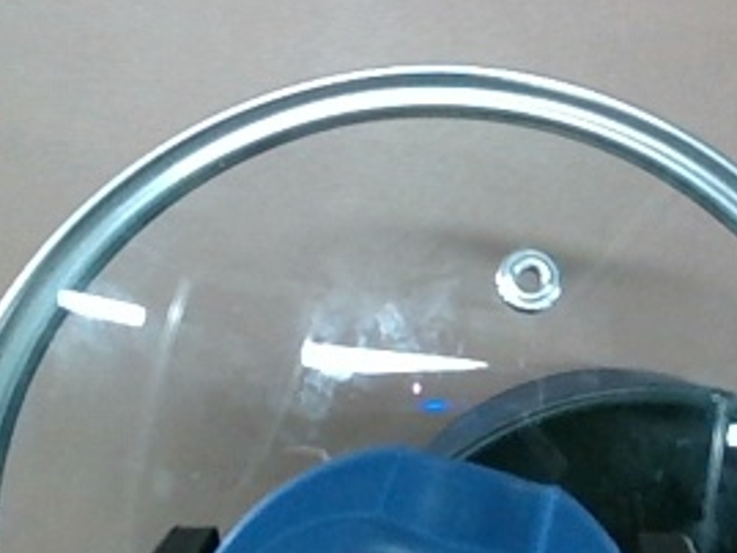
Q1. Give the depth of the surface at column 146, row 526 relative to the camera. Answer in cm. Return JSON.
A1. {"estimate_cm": 26.3}

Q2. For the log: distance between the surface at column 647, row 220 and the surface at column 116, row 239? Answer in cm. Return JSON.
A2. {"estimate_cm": 19.8}

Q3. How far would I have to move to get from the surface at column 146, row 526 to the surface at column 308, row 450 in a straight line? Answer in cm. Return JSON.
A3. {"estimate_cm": 5.0}

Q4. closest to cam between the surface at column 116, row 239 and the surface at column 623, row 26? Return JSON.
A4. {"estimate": "surface at column 116, row 239"}

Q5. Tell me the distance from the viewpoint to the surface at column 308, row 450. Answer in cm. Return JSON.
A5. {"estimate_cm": 24.0}

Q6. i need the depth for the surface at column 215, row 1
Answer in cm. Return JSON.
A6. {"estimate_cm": 34.6}

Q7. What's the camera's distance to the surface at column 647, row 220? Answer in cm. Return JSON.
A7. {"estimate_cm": 33.5}

